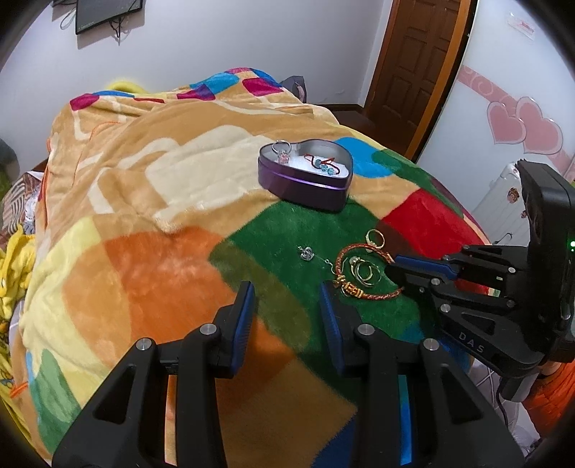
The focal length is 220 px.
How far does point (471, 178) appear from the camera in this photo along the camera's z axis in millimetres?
801

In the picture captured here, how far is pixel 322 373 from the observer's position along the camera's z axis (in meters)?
0.11

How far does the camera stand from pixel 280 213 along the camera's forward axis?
0.660ft

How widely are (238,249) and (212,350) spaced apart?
103mm

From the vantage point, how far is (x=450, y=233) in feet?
0.66

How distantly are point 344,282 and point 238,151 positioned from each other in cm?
20.6

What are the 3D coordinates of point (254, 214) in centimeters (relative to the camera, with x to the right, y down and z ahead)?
(-3.0, -1.6, 19.6)

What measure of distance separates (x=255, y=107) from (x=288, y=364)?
0.39m

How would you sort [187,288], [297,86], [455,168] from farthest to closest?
[297,86]
[455,168]
[187,288]

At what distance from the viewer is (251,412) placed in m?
0.08

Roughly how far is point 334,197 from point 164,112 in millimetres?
299

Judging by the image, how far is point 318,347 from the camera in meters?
0.12

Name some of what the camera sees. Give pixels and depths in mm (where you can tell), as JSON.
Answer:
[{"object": "patchwork blanket", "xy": [144, 187], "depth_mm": 204}, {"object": "red-gold braided bracelet", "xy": [363, 249]}, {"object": "purple heart-shaped tin", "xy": [303, 183], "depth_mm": 191}, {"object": "brown door", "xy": [421, 61]}, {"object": "small silver charm", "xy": [307, 253], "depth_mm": 170}]

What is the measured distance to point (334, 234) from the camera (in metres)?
0.19

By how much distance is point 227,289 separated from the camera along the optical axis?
5.14 inches

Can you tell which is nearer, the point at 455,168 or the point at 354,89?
the point at 455,168

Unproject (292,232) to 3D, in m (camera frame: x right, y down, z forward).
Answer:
(0.004, 0.000, 0.186)
